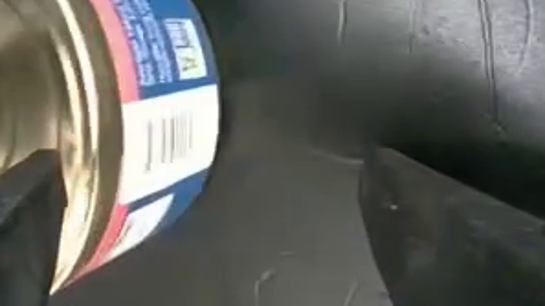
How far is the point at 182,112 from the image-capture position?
0.414 feet

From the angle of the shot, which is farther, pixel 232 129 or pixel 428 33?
pixel 232 129

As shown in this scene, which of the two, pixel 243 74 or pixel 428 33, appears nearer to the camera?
pixel 428 33

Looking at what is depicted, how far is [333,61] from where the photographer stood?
12.4 centimetres

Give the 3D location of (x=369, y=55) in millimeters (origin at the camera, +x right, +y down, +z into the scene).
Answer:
(19, -19, 121)

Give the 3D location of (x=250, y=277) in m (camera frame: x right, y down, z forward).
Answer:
(-0.006, 0.029, 0.146)

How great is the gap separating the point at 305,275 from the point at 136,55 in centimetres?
6.1

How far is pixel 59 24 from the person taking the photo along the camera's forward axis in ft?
0.358

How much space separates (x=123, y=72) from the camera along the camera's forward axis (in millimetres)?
113

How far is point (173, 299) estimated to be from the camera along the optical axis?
161 millimetres

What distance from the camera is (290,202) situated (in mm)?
137

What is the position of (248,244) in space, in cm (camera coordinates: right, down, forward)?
(-0.6, 2.1, 14.5)

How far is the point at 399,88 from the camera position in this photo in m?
0.119

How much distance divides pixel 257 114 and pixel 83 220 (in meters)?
0.046

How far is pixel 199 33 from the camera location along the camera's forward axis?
0.134m

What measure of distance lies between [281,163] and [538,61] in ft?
0.177

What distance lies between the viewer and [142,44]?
0.118 m

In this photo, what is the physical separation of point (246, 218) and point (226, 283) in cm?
1.8

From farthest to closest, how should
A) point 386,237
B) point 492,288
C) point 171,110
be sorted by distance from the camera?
point 171,110 > point 386,237 > point 492,288

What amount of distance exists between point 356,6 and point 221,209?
0.058 m

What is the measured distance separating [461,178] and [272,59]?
4.4 cm

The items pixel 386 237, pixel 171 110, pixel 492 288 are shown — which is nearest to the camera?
pixel 492 288
